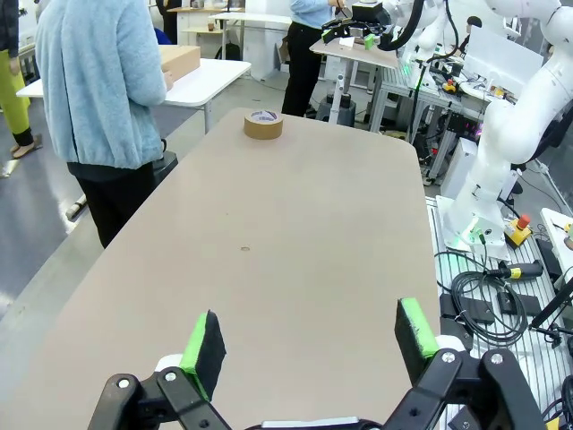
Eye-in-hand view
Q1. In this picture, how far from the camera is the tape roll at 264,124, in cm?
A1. 81.7 centimetres, roughly.

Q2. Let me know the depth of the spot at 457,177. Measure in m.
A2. 2.087 metres, roughly.

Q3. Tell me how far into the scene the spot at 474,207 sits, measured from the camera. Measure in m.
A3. 0.791 metres, roughly.

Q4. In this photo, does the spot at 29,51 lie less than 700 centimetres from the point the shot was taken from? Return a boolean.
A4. True

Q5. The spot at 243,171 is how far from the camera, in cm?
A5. Its depth is about 74.3 centimetres.

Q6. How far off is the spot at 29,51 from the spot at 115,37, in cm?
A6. 473.0 centimetres or so.

